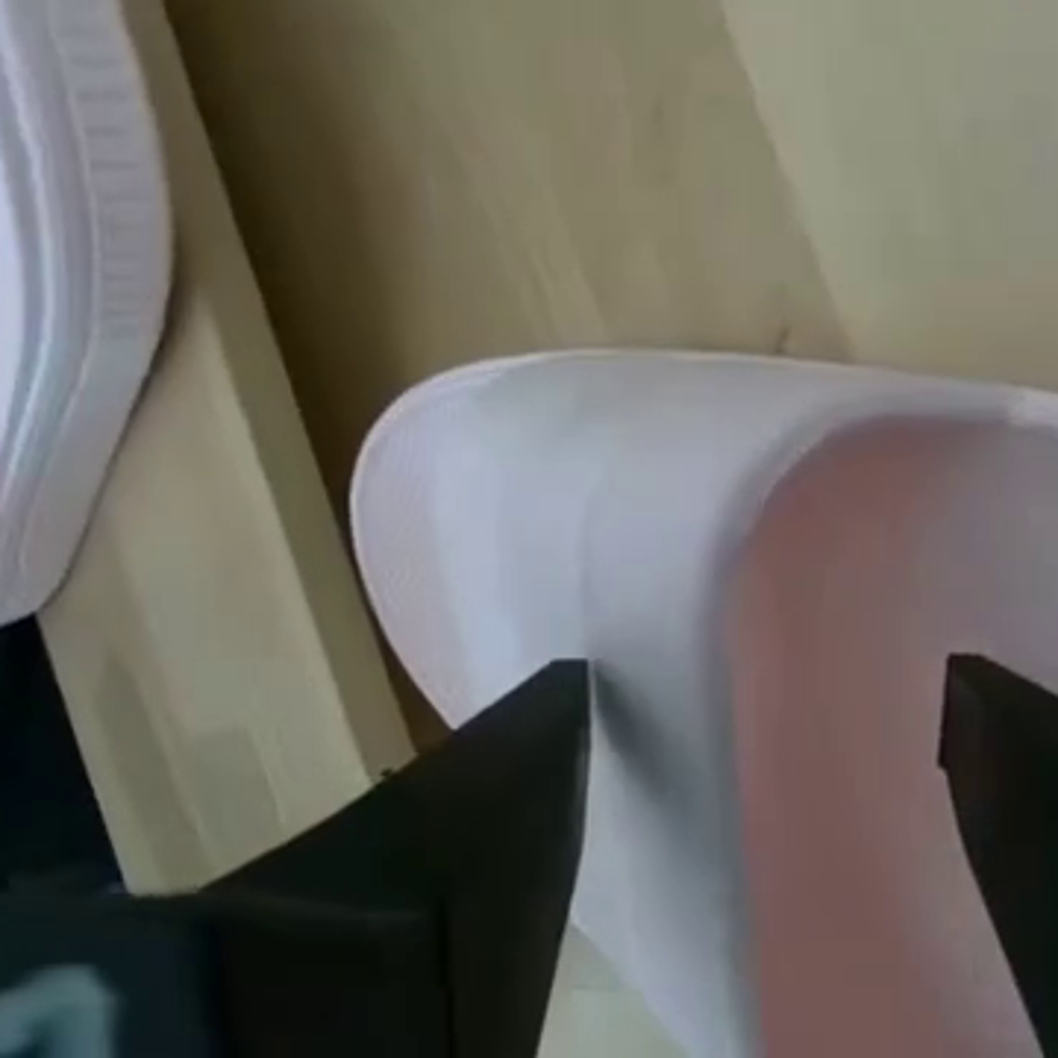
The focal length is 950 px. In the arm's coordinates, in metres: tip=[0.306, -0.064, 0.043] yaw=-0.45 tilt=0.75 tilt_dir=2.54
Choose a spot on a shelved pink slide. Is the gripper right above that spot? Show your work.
Shelved pink slide: at (800, 606)
Spot straight below the gripper: (761, 695)
Gap right in the picture: about -0.018 m (as if seen from straight overhead; perspective puts the point's pixel right of the landing spot)
Gap up in the picture: about -0.002 m
Picture right, in the arm's axes = (cos(yaw), sin(yaw)) = (cos(-0.45), sin(-0.45)) = (0.900, -0.435)
Picture up, in the arm's axes = (-sin(yaw), cos(yaw)) = (0.435, 0.900)
Move = gap right * picture right + gap up * picture up = -0.018 * (0.900, -0.435) + (-0.002) * (0.435, 0.900) = (-0.017, 0.006) m
Goal = tip + move = (0.306, -0.064) + (-0.017, 0.006) = (0.289, -0.058) m
Length of the move = sqrt((-0.017)^2 + 0.006^2) = 0.018 m
Lined up (within 0.02 m)? 0.018 < 0.02, so yes
